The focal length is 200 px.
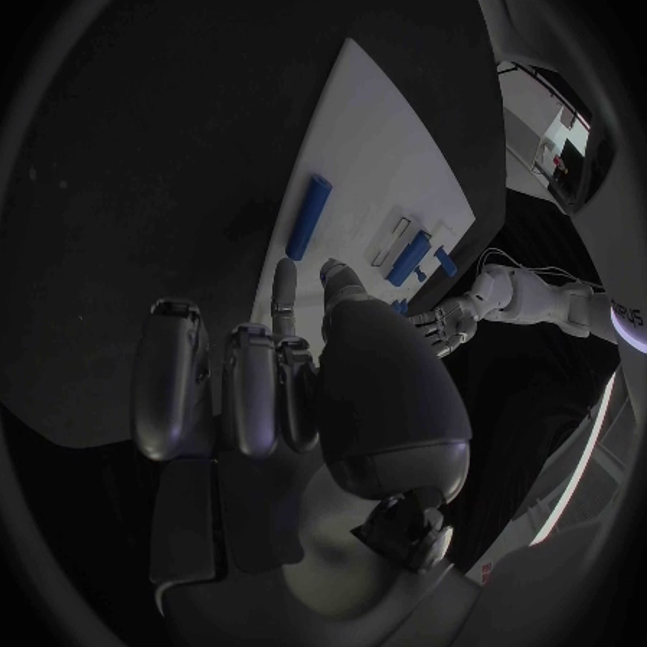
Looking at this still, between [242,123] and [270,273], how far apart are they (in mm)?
95

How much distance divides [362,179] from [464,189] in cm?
19.7

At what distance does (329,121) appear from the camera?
0.09m

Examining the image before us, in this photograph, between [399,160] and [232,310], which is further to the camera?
[232,310]

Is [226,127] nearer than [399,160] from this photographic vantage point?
Yes

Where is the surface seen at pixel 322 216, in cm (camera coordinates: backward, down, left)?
(-13.9, -6.5, 0.1)

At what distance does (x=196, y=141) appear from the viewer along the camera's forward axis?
2.60 inches

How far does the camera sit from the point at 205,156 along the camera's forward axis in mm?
74

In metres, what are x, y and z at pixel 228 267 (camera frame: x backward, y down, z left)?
(-0.132, -0.033, 0.071)

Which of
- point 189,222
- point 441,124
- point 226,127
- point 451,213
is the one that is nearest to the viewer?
point 226,127

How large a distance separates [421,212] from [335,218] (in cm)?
12.2

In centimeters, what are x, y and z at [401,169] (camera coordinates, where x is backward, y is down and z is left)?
(-13.8, -10.4, -6.7)

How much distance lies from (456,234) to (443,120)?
0.760 ft

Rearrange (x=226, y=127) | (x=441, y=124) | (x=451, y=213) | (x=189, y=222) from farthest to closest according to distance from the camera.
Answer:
(x=451, y=213)
(x=441, y=124)
(x=189, y=222)
(x=226, y=127)

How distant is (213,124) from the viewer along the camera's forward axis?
6.5 centimetres

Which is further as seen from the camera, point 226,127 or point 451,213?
point 451,213

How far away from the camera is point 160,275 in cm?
10.4

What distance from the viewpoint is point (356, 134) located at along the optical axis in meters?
0.10

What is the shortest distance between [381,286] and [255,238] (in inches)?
7.93

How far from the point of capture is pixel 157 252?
0.09 metres

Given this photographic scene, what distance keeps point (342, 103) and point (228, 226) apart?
0.305 feet

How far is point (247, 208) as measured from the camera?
0.353ft

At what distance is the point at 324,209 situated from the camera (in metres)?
0.13
